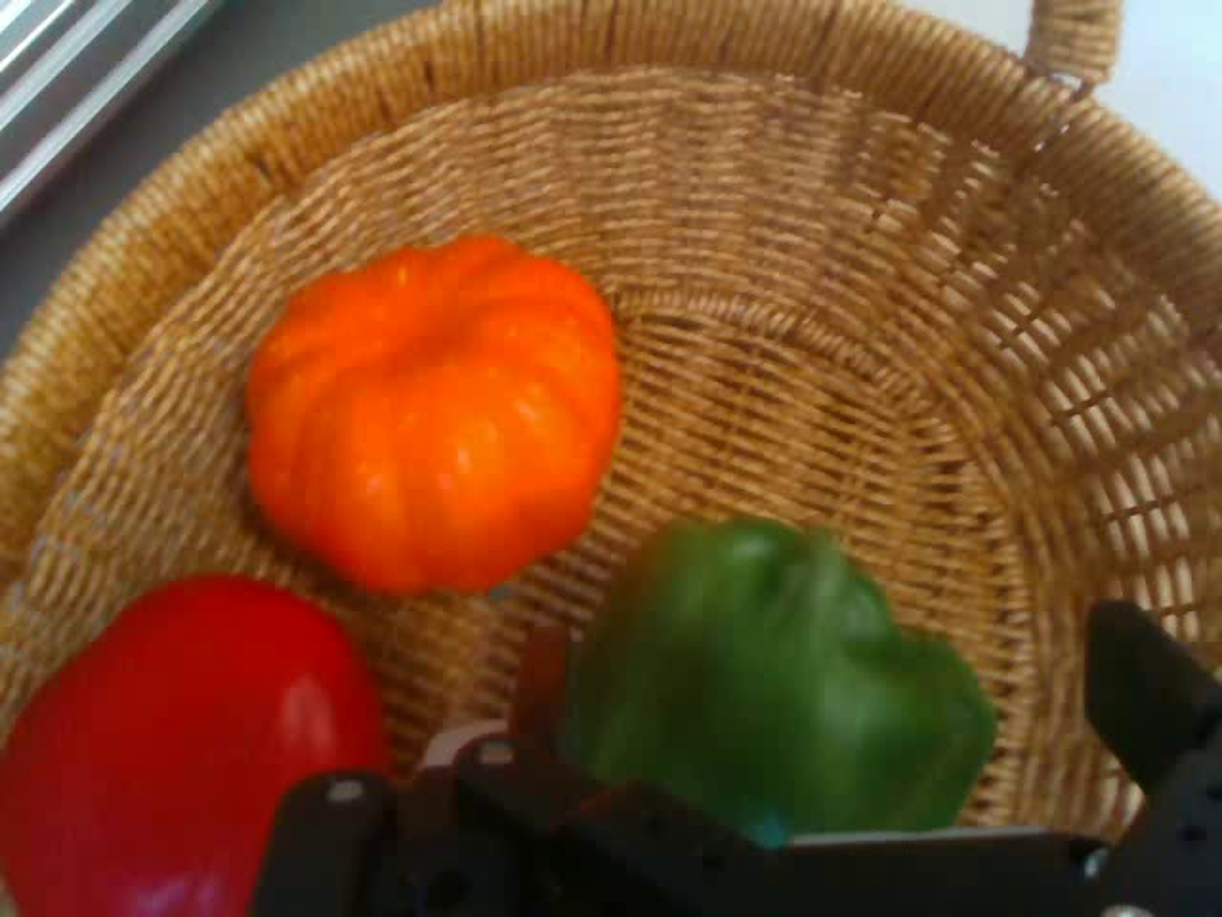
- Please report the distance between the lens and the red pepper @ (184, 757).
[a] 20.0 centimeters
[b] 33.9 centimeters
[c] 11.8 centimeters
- a
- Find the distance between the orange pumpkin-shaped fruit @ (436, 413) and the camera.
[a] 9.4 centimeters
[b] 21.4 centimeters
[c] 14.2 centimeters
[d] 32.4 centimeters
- b
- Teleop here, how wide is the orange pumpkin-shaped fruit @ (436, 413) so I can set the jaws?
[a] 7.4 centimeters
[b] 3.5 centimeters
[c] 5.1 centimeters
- a
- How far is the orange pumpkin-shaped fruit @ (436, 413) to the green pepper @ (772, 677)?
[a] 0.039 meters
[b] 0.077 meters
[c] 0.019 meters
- b
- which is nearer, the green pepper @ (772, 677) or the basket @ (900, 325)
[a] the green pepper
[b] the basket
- a
